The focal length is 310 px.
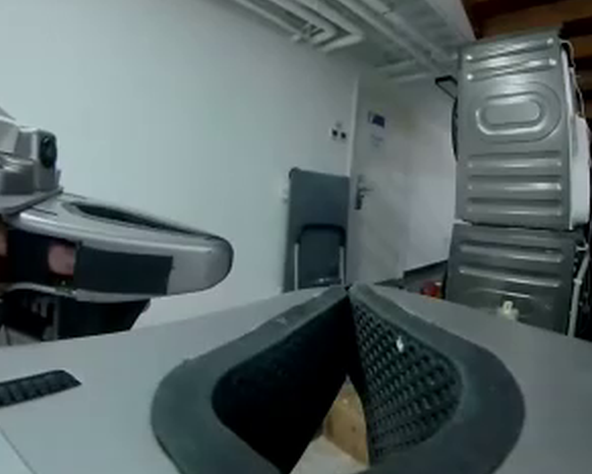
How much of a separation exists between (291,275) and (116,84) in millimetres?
1671

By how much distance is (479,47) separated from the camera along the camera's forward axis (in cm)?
99.6

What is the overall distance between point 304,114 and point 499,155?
166.6 cm

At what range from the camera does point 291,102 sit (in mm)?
2249

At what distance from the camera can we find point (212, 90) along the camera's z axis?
1.859m

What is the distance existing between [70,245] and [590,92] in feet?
8.674

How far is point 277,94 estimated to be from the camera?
84.77 inches

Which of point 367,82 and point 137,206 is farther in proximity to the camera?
point 367,82

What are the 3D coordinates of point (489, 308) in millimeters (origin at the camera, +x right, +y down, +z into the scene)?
(743, 324, 1115)

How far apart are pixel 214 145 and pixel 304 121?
2.613 ft

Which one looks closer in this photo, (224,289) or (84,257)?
(84,257)

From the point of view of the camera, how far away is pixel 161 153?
176.7 centimetres

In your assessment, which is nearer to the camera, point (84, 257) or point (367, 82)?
point (84, 257)

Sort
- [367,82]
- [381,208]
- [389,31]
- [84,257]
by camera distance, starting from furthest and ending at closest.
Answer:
[381,208] > [367,82] > [389,31] > [84,257]

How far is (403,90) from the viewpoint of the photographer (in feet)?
10.216

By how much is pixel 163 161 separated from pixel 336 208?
4.393 feet

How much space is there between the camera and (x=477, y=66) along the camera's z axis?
102.1 centimetres

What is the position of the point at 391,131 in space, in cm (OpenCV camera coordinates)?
(103.6, -111.9, 307.6)

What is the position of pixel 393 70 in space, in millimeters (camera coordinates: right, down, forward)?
(997, -1690, 2718)

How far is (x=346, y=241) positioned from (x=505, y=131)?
5.615 feet

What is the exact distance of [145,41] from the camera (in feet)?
5.042

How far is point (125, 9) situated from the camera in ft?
4.616

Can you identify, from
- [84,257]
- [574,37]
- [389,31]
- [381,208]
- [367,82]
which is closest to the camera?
[84,257]
